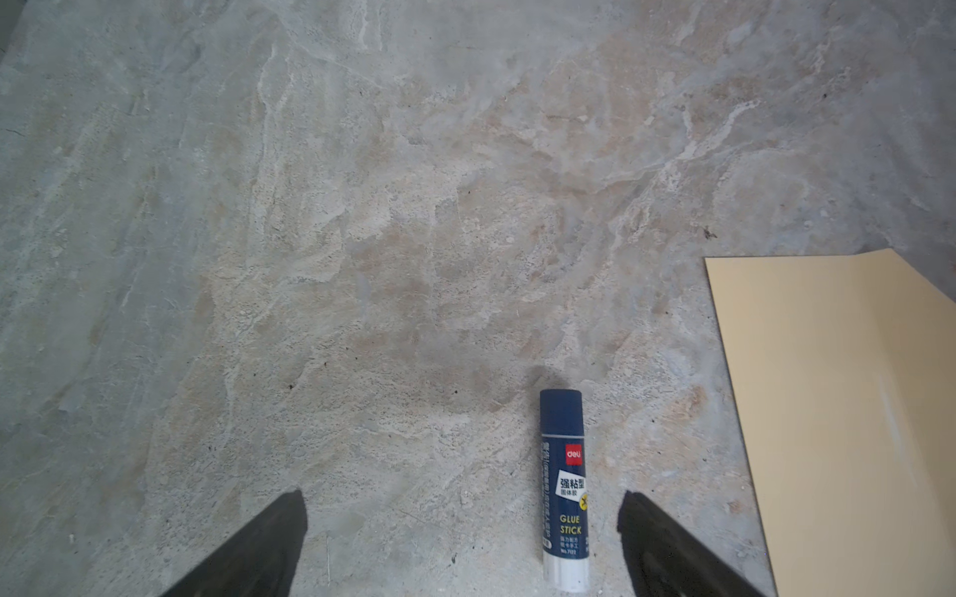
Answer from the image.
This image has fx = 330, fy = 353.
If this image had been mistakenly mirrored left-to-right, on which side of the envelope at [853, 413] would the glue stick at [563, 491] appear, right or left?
right
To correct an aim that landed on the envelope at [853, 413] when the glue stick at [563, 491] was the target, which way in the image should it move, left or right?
left
